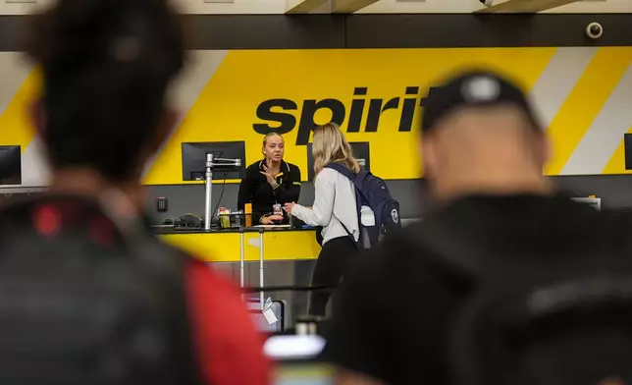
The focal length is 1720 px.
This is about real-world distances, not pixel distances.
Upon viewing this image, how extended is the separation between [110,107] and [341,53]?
16.0m

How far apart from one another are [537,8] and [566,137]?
1.44m

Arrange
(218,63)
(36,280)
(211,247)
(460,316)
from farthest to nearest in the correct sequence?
(218,63)
(211,247)
(460,316)
(36,280)

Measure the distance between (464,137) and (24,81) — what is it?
1496 cm

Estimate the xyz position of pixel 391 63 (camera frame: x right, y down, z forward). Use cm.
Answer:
(78, -134, 1784)

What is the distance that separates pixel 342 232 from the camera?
10.5 meters

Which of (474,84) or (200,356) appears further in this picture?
(474,84)

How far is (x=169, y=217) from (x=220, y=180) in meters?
0.64

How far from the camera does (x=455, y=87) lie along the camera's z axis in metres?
2.29

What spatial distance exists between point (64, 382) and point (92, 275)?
109 mm

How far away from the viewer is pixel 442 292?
210 cm

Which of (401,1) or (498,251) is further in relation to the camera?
(401,1)

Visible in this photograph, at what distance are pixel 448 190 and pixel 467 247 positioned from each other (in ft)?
0.66

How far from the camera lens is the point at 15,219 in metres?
1.76

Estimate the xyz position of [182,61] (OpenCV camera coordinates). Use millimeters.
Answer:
(-145, -142, 1859)

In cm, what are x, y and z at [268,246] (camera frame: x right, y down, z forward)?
(-33, 38, 1208)

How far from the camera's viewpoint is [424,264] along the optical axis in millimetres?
2102

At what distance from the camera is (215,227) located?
1291 cm

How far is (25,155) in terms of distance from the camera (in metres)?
16.8

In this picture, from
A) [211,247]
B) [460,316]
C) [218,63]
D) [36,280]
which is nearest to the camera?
[36,280]

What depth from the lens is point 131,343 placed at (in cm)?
168

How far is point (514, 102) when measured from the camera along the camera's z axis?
2282 millimetres
